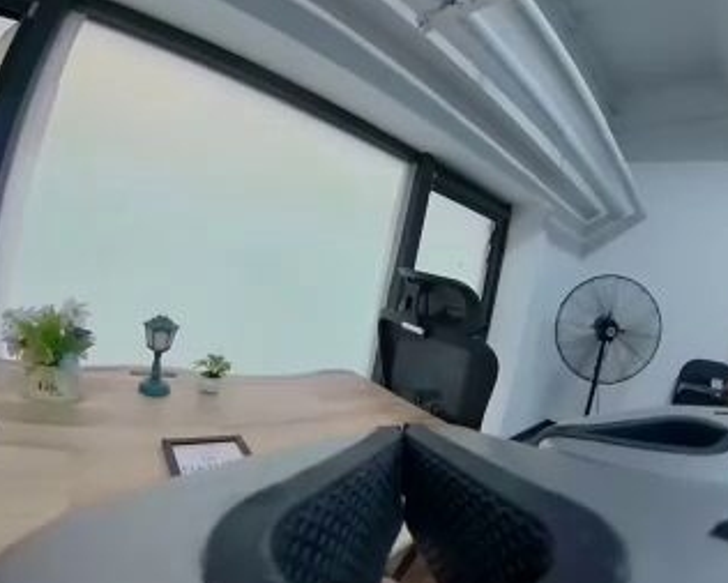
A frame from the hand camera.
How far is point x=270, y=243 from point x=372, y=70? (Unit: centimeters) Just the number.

76.5

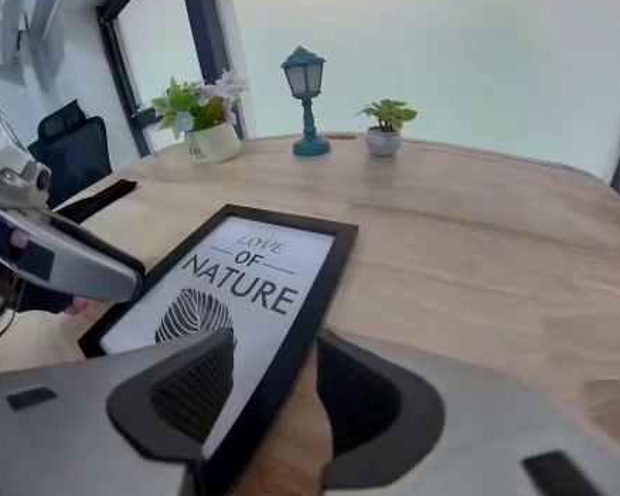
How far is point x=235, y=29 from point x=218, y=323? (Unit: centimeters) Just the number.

107.0

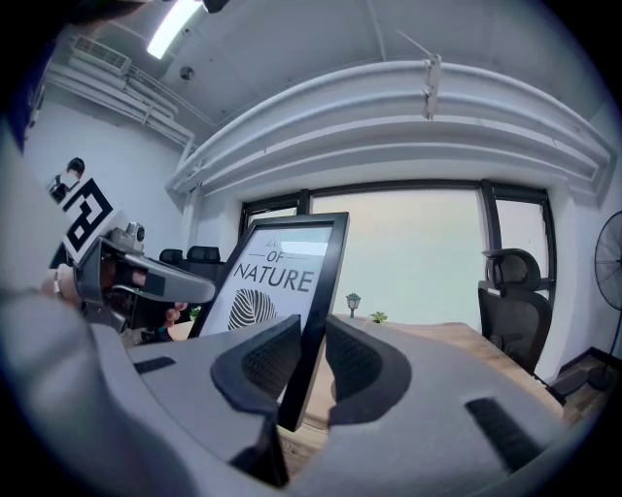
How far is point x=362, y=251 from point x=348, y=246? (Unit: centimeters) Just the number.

13.7

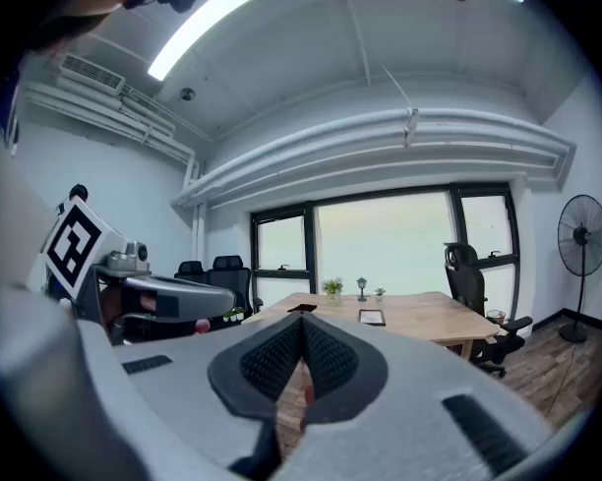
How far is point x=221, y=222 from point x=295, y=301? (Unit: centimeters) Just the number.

164.9

